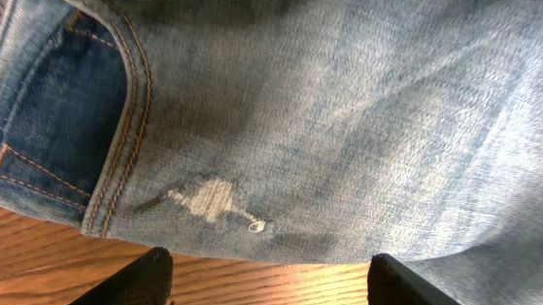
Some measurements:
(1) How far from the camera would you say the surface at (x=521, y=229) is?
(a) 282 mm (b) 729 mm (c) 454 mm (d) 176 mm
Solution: (d) 176 mm
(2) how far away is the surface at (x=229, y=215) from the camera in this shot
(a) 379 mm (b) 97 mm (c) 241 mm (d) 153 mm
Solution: (d) 153 mm
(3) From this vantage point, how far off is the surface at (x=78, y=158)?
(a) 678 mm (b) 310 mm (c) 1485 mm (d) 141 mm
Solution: (d) 141 mm
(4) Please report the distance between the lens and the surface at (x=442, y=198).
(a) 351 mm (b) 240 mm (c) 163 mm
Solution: (c) 163 mm
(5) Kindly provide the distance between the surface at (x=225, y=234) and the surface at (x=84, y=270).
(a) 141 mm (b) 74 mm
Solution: (b) 74 mm
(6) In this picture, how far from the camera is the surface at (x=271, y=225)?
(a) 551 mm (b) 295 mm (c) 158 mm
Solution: (c) 158 mm
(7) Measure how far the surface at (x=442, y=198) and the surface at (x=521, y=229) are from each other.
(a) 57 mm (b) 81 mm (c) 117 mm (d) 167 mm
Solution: (a) 57 mm
